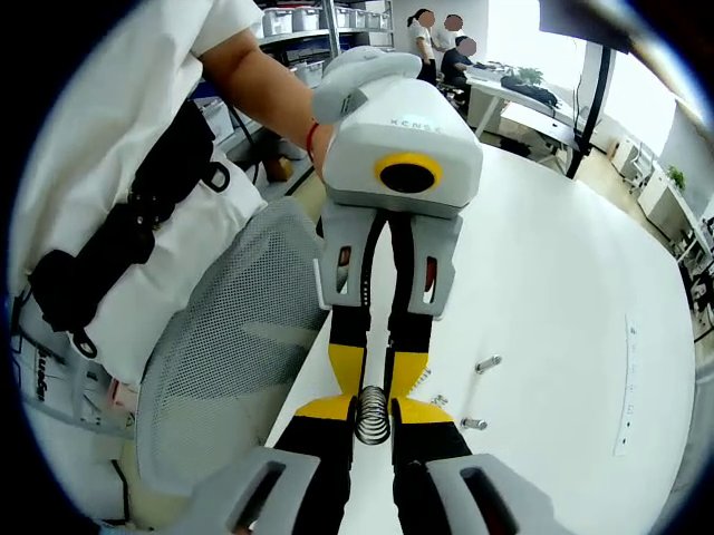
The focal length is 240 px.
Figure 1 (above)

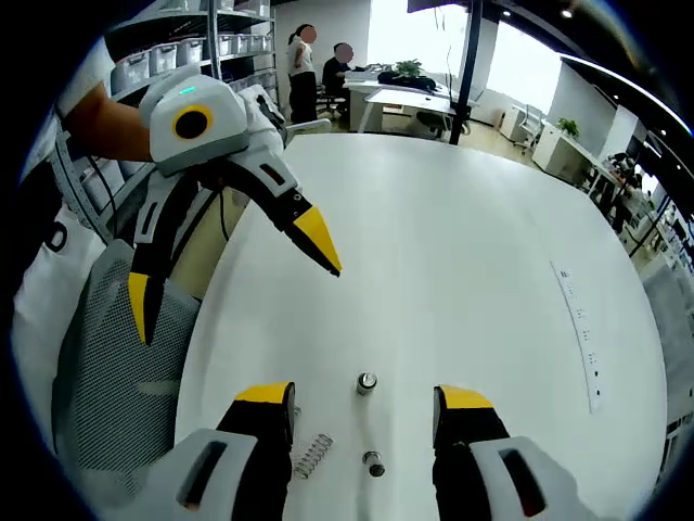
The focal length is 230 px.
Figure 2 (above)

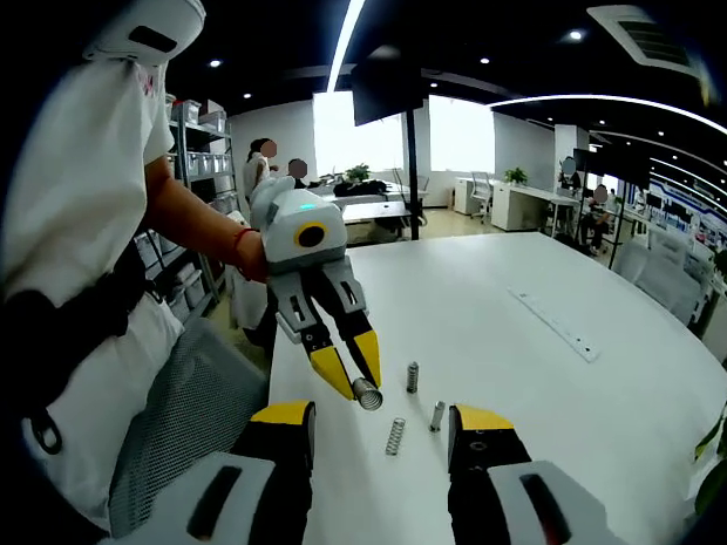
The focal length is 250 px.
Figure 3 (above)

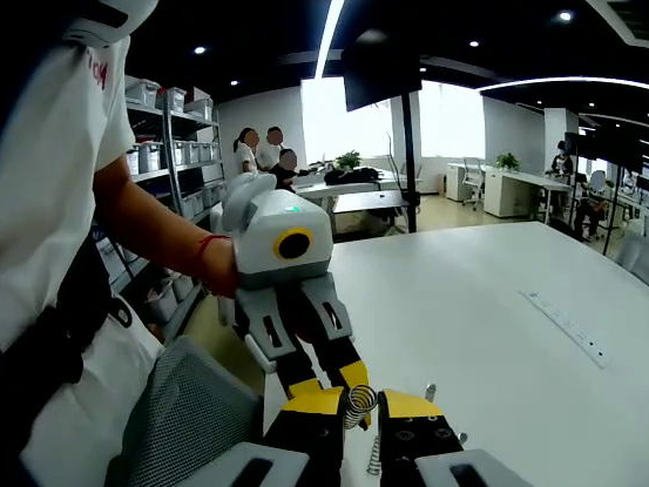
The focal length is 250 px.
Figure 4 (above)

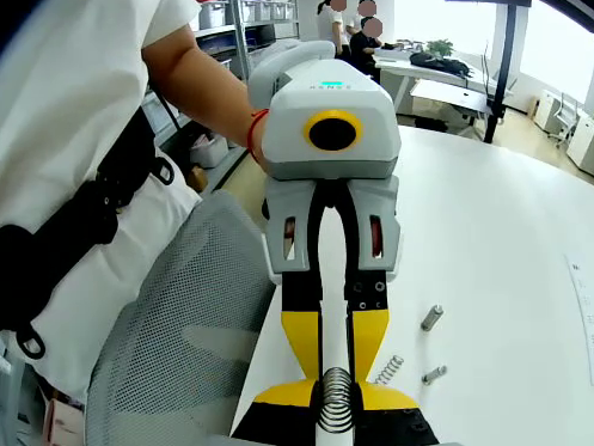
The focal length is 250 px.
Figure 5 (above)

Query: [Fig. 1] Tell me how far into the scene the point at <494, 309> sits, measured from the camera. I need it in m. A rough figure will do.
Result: 0.32 m.
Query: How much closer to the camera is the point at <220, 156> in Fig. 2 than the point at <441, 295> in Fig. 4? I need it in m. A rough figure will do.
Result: 0.36 m.
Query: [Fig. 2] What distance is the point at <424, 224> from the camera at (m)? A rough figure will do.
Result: 0.35 m.
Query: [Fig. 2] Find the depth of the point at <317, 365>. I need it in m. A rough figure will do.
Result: 0.22 m.
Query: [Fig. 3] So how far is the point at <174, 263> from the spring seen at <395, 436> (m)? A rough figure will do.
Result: 2.18 m.
